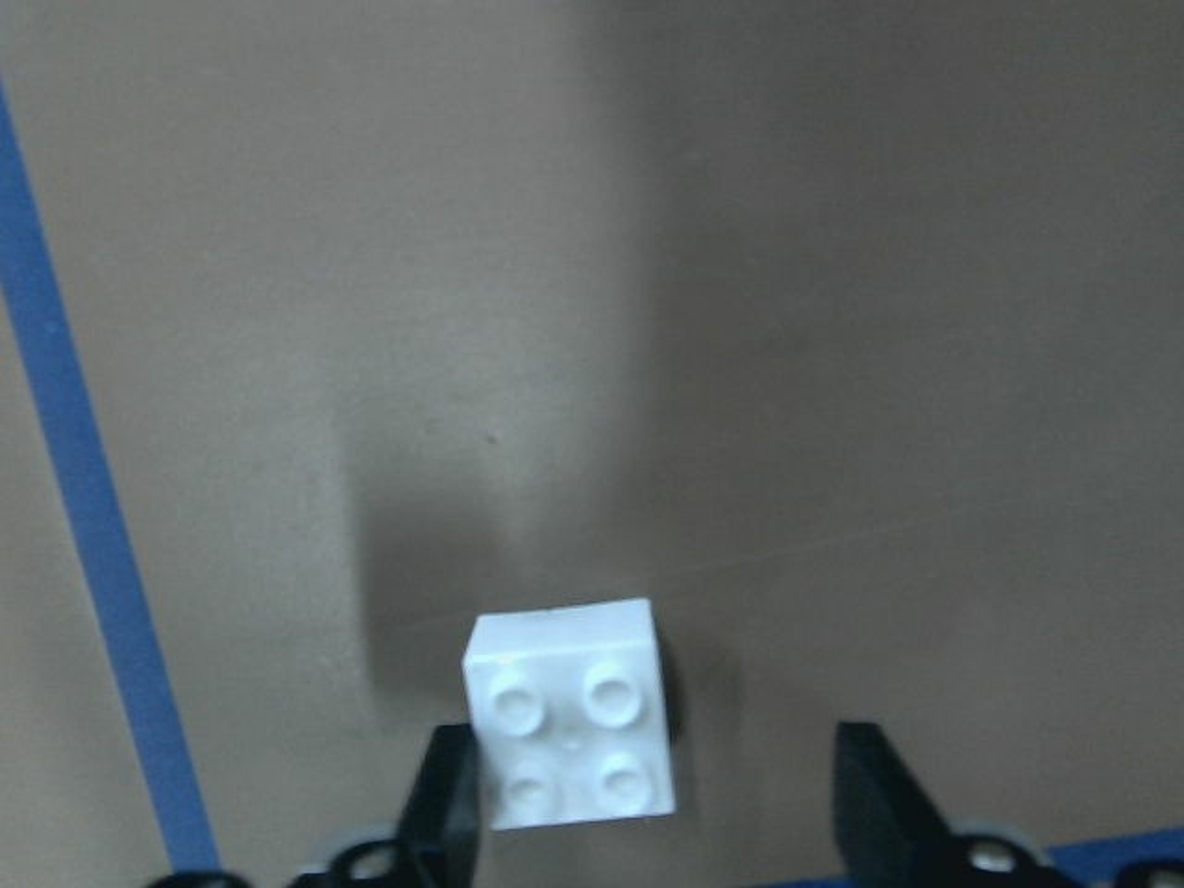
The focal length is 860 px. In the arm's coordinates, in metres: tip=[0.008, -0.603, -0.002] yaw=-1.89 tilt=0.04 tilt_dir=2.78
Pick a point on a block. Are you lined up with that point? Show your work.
Block: at (565, 679)
Spot straight below the gripper: (663, 755)
Gap right in the image ≈ -0.017 m
Gap up in the image ≈ 0.021 m
Image right, in the arm's axes = (cos(yaw), sin(yaw)) = (cos(-1.89), sin(-1.89)) = (-0.314, -0.949)
Image up, in the arm's axes = (-sin(yaw), cos(yaw)) = (0.949, -0.314)
Move = gap right × image right + gap up × image up = -0.017 × (-0.314, -0.949) + 0.021 × (0.949, -0.314) = (0.025, 0.010) m
Goal = tip + move = (0.008, -0.603) + (0.025, 0.010) = (0.033, -0.593) m
Length of the move = √(0.025² + 0.010²) = 0.027 m
Lined up (within 0.02 m)? 0.027 ≥ 0.02, so no
